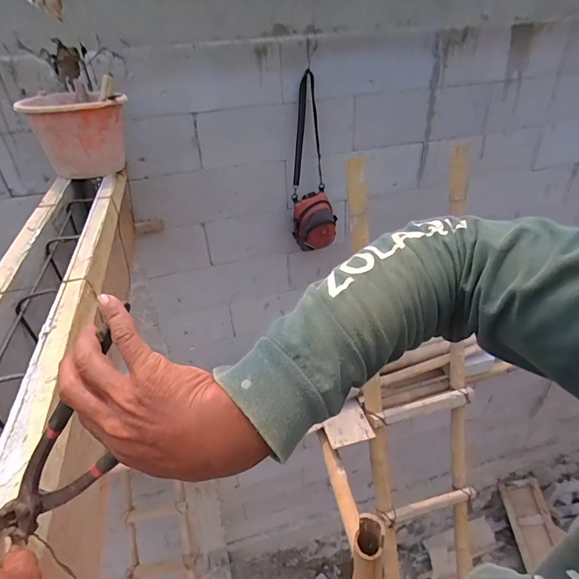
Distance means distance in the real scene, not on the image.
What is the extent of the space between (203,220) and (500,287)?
1486mm

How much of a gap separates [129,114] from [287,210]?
0.673 meters

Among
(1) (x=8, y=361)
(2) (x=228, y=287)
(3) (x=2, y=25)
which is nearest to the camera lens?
(1) (x=8, y=361)

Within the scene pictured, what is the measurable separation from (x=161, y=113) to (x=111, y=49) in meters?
0.230

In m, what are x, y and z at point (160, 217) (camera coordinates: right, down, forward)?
(-0.509, -0.282, 1.583)

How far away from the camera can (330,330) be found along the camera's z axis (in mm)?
265

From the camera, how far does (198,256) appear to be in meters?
1.736

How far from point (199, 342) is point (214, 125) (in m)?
0.980

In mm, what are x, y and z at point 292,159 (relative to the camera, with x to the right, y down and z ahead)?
(11, -518, 1605)

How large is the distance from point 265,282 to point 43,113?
1092 mm

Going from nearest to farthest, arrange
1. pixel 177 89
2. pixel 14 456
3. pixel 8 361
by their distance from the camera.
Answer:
pixel 14 456 → pixel 8 361 → pixel 177 89

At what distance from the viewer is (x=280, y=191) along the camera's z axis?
1617 mm

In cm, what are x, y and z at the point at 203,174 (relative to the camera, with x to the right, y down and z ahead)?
(-32.6, -43.4, 152.1)

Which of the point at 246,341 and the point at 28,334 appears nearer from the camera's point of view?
the point at 28,334

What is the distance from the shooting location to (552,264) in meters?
0.248

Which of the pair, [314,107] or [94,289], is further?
[314,107]

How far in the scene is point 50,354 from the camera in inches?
20.61

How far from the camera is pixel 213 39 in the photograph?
1.299 meters

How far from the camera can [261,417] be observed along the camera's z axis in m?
0.241

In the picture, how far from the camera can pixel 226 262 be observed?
1.790 m

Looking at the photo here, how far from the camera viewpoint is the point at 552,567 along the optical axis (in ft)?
0.969

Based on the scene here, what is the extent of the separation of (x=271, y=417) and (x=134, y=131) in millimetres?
1409

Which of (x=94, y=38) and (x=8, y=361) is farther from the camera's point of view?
(x=94, y=38)
